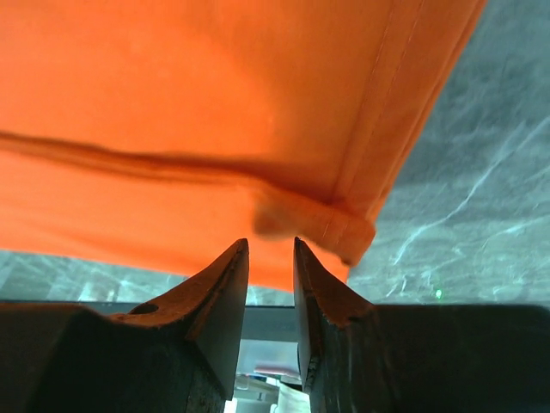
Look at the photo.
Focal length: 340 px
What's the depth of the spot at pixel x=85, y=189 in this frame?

16.3 cm

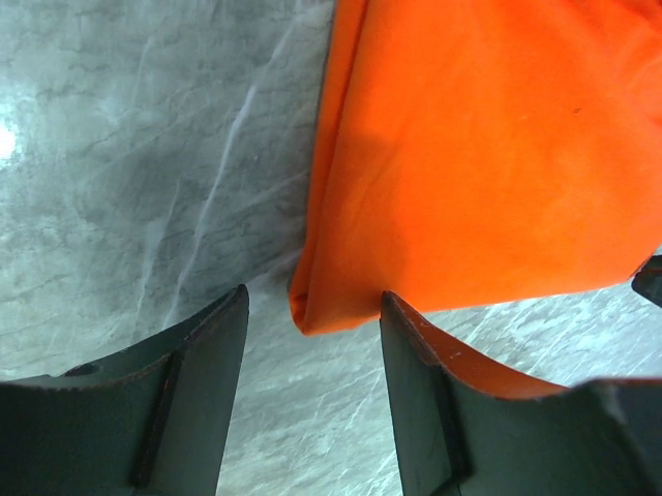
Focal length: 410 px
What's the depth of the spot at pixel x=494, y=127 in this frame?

14.8 cm

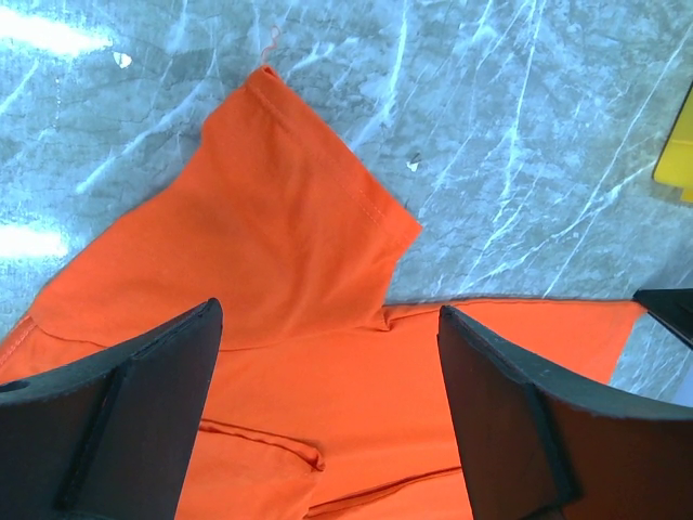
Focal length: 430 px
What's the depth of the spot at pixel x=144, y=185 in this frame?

21.9 cm

